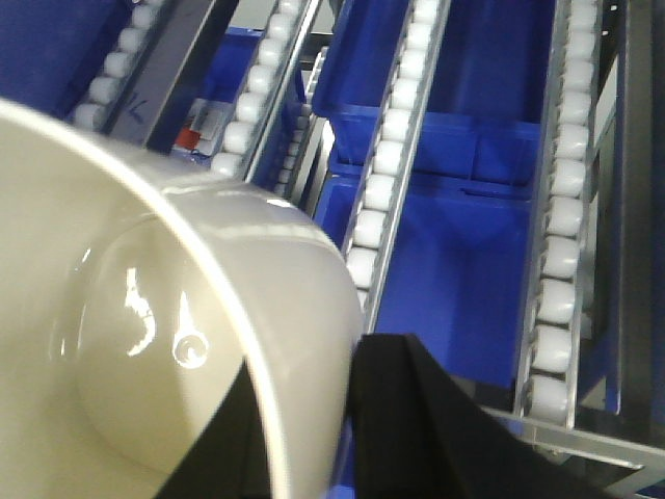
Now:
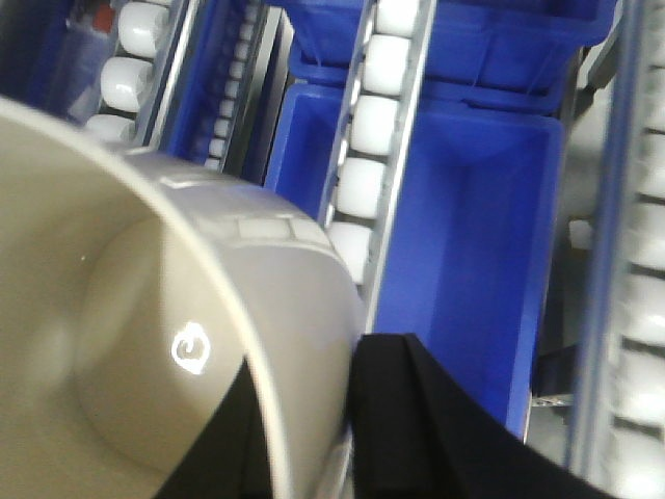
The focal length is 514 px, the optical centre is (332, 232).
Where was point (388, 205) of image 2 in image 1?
[395, 200]
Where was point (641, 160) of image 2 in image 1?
[548, 174]
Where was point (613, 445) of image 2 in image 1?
[536, 333]
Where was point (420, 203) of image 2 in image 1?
[431, 278]
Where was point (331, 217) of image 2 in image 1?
[360, 207]
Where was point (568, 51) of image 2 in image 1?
[534, 147]
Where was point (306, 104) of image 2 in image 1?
[339, 192]
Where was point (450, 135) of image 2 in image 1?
[454, 219]
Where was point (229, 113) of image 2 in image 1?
hidden
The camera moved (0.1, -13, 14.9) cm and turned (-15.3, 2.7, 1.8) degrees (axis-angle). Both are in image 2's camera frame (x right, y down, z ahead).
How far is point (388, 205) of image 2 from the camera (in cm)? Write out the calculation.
Match in image 1: (395, 200)
Lens distortion: small
With the camera's turn undone = (395, 200) rotated by (15.3, -2.7, -1.8) degrees = (370, 55)
Disparity in y = 55 - 205 = -150 px
Pixels from centre = 55 - 232 = -177 px
Depth = (focal length * move down - pixels from centre * move ahead) / disparity = (514 * (-13) - (-177) * 14.9) / (-150) = (-6682 - (-2637.3)) / (-150) = -4044.7 / (-150) = 27.0 cm
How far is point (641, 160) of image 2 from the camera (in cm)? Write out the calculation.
Match in image 1: (548, 174)
Lens distortion: small
With the camera's turn undone = (548, 174) rotated by (15.3, -2.7, -1.8) degrees = (530, 23)
Disparity in y = 23 - 160 = -137 px
Pixels from centre = 23 - 232 = -209 px
Depth = (focal length * move down - pixels from centre * move ahead) / disparity = (514 * (-13) - (-209) * 14.9) / (-137) = (-6682 - (-3114.1)) / (-137) = -3567.9 / (-137) = 26.0 cm
